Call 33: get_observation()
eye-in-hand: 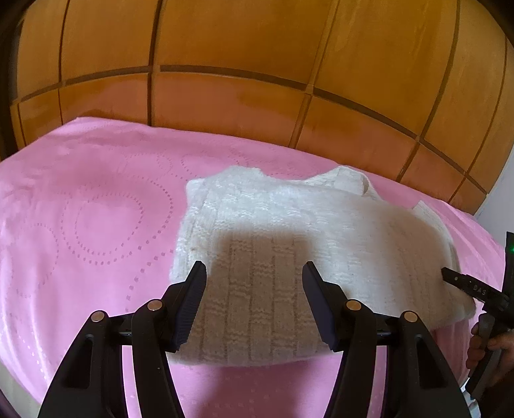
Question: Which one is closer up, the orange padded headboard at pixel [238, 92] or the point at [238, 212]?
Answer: the point at [238, 212]

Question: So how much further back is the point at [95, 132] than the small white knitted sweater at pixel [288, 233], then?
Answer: 16.9 centimetres

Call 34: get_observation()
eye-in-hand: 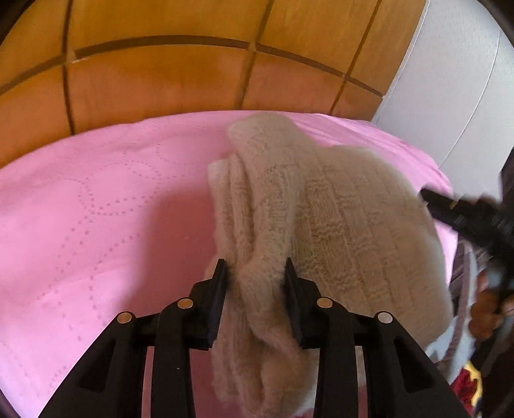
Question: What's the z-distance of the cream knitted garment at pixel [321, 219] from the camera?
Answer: 14.0 centimetres

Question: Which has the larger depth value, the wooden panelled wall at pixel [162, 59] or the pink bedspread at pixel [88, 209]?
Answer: the wooden panelled wall

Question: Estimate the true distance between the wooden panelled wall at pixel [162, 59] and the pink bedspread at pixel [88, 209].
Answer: 31.6 centimetres

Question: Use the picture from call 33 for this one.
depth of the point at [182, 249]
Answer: 16.6 centimetres

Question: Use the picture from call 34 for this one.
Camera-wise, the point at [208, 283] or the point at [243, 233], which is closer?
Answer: the point at [208, 283]

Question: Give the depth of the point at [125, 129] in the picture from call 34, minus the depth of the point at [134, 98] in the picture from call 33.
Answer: -13.3 centimetres

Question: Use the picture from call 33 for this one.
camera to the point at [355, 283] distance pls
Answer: 16.1 centimetres

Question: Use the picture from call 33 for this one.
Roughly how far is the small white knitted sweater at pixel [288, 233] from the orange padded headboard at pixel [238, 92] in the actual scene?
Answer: 37.7 centimetres

